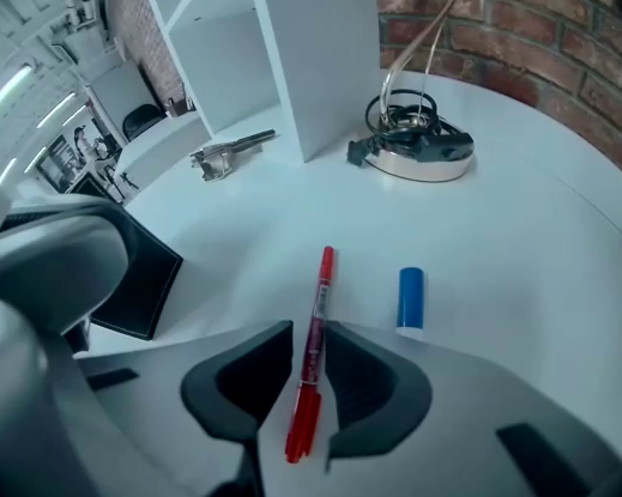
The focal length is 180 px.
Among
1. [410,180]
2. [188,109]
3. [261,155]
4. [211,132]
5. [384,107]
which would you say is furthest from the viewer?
[188,109]

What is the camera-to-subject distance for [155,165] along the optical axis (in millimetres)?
653

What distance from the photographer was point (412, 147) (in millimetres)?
135

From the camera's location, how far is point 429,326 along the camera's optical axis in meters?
0.10

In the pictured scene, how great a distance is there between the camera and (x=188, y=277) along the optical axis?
15.4 cm

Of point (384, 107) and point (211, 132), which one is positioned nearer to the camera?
point (384, 107)

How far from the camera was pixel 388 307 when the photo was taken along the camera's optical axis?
11.4 cm

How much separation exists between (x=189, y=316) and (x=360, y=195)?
189 millimetres

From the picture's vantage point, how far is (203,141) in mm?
768

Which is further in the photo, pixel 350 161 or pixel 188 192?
pixel 188 192

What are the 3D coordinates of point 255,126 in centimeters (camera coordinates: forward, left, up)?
(30.1, 10.9, 23.7)

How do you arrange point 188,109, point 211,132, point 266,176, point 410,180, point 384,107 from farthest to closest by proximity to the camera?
point 188,109
point 211,132
point 266,176
point 410,180
point 384,107

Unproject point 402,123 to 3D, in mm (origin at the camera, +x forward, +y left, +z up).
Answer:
(172, -108, 146)

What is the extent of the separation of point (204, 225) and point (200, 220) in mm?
13

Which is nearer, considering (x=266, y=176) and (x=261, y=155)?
(x=266, y=176)

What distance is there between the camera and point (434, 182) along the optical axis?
0.16 m

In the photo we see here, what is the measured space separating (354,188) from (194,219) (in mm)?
190

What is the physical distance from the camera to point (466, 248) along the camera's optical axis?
122 millimetres

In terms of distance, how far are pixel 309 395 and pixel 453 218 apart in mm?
183

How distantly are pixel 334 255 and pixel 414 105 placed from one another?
0.20 metres

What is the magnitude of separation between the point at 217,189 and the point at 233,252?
0.12 metres

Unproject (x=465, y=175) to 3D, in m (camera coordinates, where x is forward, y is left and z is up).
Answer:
(0.161, -0.180, 0.082)

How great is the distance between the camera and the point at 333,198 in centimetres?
17.4
